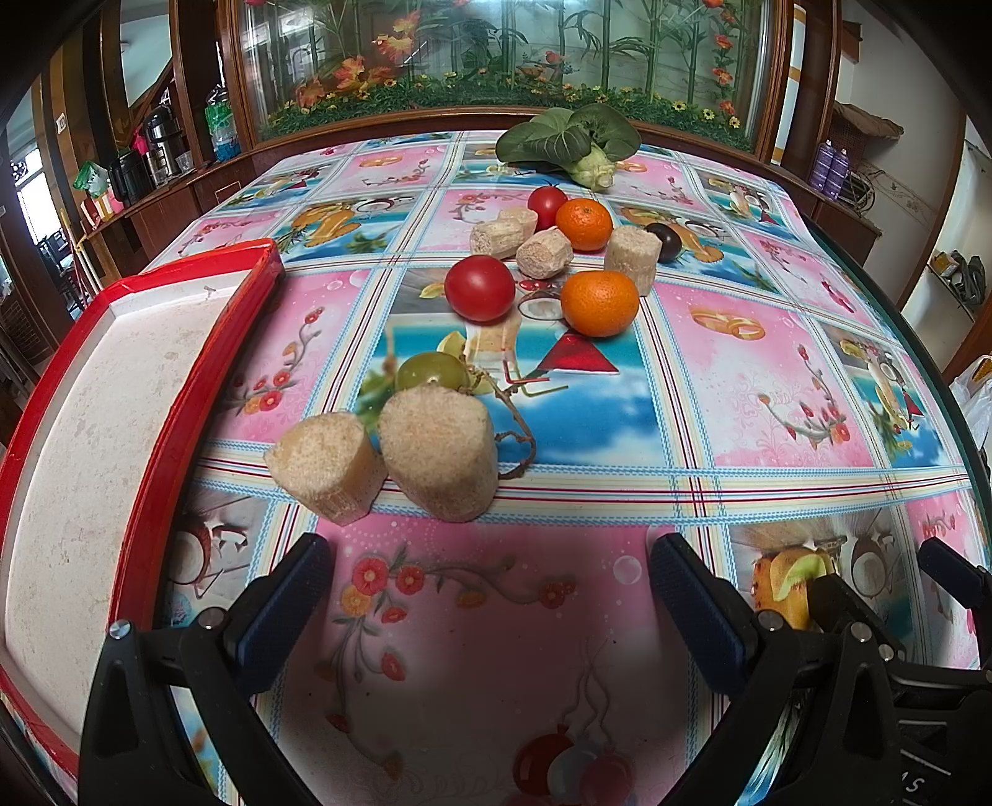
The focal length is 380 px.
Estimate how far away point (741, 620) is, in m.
0.061
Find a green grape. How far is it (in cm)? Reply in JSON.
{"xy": [428, 367], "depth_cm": 12.5}
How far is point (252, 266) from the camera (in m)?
0.187
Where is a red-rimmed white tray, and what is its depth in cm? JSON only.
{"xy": [167, 367], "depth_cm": 15.8}
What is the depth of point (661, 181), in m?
0.334
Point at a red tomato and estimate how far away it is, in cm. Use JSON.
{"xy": [480, 289], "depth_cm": 15.6}
